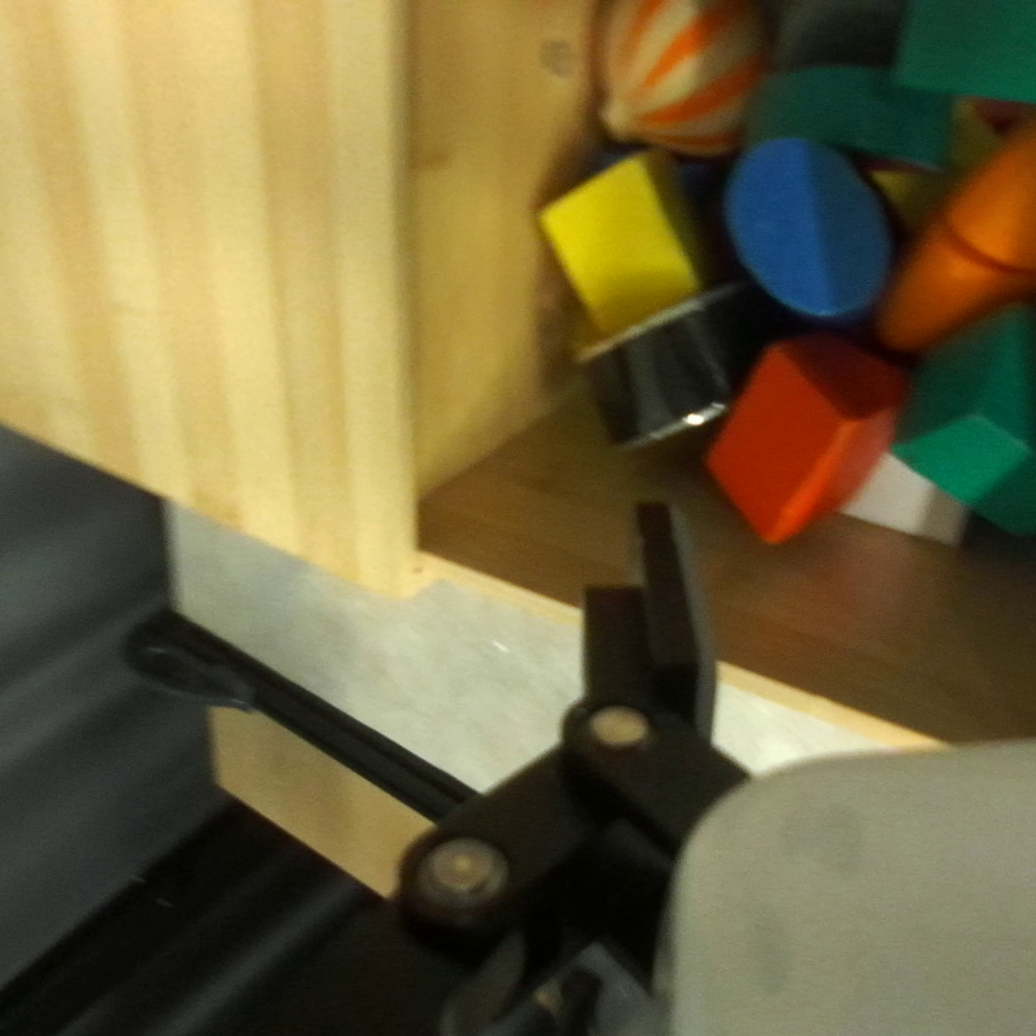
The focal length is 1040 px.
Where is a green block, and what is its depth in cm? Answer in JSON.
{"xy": [837, 105], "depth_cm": 23.8}
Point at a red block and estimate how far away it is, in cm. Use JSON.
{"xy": [806, 436], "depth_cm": 24.6}
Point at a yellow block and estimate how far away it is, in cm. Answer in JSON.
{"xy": [621, 224], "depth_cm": 27.7}
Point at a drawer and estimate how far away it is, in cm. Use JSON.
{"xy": [237, 181], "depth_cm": 24.0}
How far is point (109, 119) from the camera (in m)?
0.254
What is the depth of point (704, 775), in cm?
10.3
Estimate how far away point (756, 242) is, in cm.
24.5
